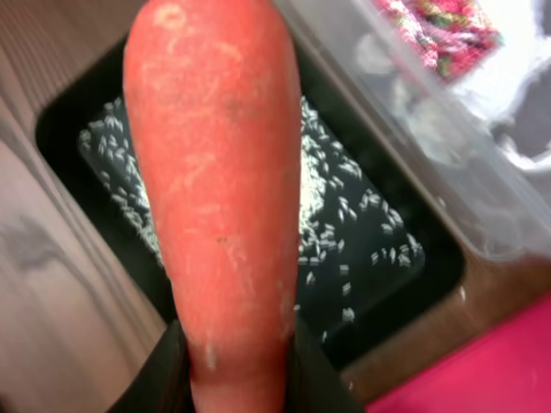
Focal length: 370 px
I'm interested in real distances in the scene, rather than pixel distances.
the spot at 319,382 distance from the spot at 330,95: 23.6 cm
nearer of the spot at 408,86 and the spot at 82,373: The spot at 408,86
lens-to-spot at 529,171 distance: 26.7 cm
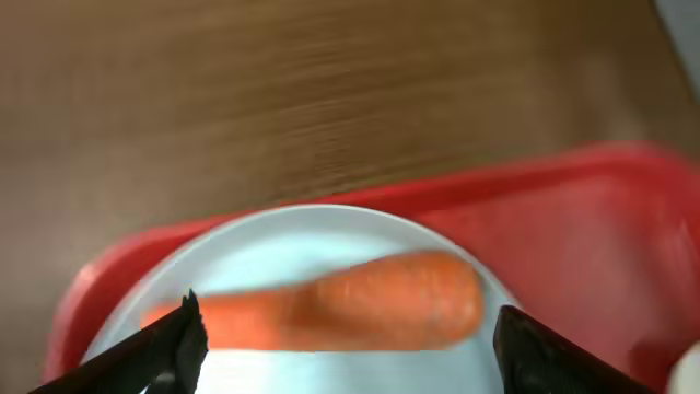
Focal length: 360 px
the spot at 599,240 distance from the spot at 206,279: 18.2 cm
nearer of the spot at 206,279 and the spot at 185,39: The spot at 206,279
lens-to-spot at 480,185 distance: 16.7 cm
